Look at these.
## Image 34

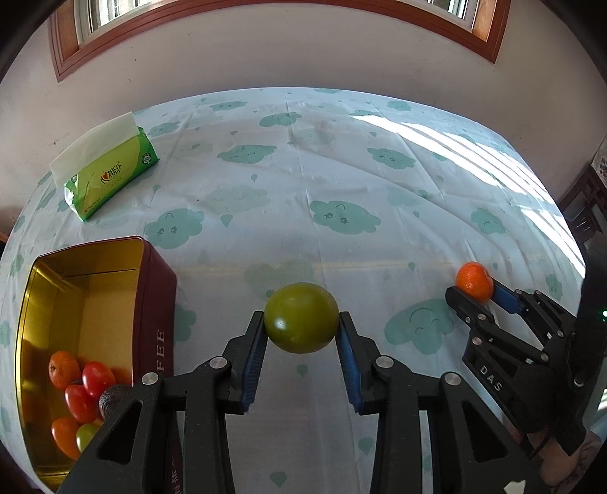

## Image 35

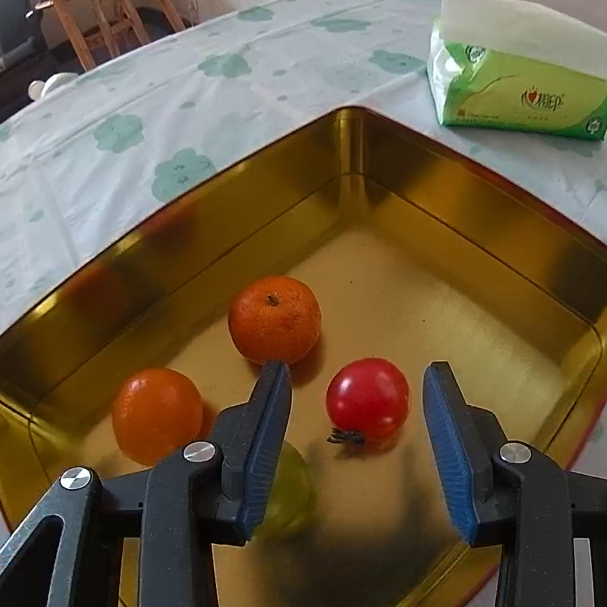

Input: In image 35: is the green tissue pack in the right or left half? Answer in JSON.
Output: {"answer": "right"}
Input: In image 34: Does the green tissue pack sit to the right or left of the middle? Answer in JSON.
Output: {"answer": "left"}
